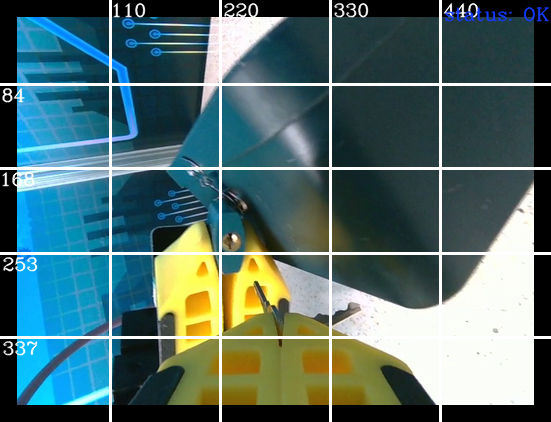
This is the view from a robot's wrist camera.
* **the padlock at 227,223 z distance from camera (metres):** 0.12
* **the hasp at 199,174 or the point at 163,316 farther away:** hasp at 199,174
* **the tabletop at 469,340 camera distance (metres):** 0.20
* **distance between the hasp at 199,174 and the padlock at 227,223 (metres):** 0.03
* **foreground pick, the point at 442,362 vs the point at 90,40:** point at 442,362
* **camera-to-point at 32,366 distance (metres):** 0.62
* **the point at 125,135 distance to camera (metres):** 0.73
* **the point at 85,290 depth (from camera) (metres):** 0.69
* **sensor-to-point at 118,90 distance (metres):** 0.61
